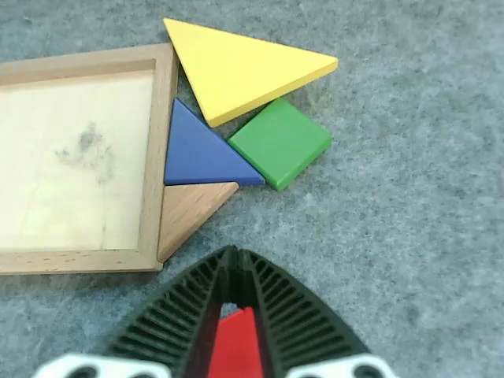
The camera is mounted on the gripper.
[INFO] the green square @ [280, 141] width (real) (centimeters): 3.4
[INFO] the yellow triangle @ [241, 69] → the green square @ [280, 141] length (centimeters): 4.1
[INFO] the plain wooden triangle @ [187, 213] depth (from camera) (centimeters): 15.8
